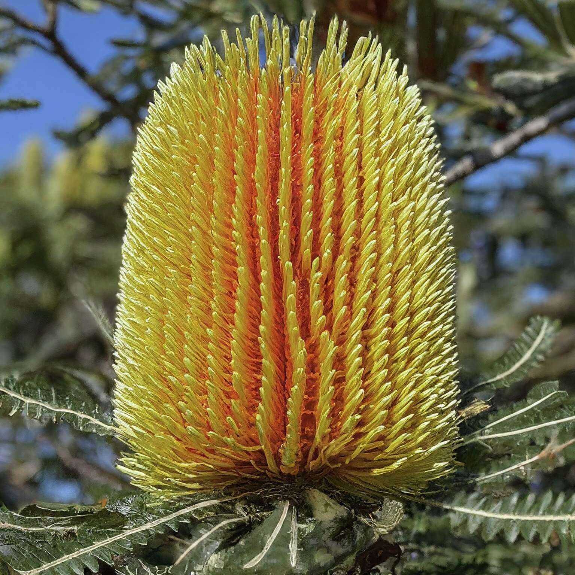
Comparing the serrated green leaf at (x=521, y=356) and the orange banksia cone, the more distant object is the serrated green leaf.
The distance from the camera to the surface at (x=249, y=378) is 0.237 m.
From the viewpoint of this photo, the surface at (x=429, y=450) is 0.241 m away.
